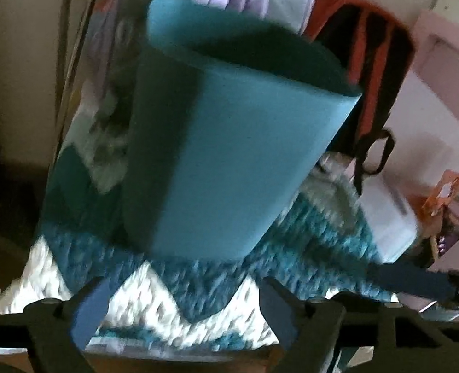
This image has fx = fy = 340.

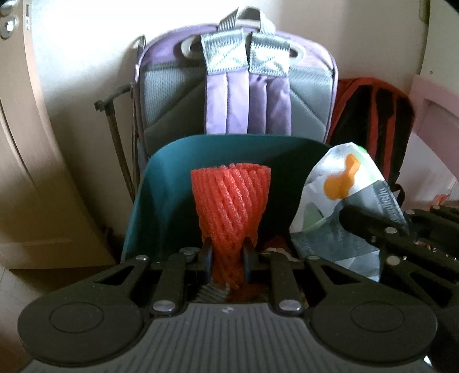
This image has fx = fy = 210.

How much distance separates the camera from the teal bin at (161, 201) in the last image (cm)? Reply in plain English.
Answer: Somewhere near 22.5 cm.
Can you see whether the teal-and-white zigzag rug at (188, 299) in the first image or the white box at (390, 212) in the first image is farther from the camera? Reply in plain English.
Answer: Farther: the white box
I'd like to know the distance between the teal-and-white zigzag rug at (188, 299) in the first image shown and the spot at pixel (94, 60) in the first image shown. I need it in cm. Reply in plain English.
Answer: My estimate is 43.8 cm.
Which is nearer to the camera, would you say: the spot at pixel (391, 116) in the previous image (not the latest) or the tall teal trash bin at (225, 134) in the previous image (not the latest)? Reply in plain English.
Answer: The tall teal trash bin at (225, 134) in the previous image (not the latest).
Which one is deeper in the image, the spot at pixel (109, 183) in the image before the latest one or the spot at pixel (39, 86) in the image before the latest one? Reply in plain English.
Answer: Probably the spot at pixel (39, 86) in the image before the latest one.
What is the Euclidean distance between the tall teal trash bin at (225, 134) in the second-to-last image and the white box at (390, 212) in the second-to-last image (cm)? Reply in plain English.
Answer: It comes to 75.1 cm.
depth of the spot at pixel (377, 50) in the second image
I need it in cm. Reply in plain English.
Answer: Depth: 32.9 cm.
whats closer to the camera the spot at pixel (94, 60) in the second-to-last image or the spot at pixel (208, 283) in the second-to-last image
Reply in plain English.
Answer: The closer one is the spot at pixel (208, 283) in the second-to-last image.
